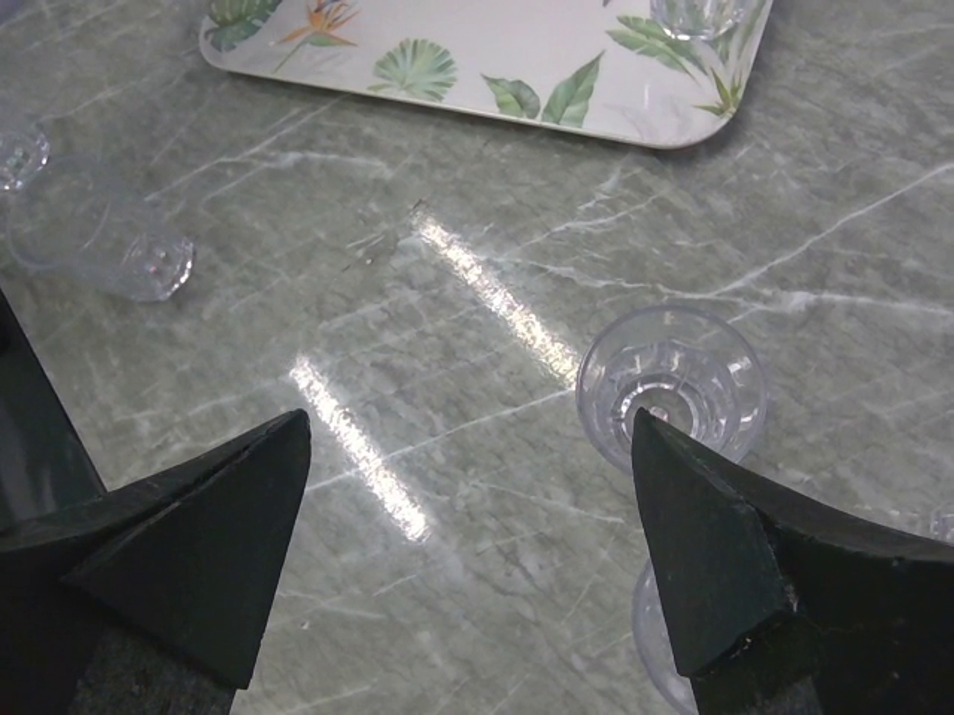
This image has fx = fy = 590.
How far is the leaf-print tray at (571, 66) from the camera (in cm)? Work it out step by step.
Physical size ~ 39.3 cm
Edge pixels: (246, 73), (749, 73)
Size in pixels = 749 - 246 = 503 px
Depth = focal length * physical size / size in pixels = 590 * 39.3 / 503 = 46.1 cm
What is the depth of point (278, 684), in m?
0.359
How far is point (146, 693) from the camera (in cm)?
8.2
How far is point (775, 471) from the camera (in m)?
0.329
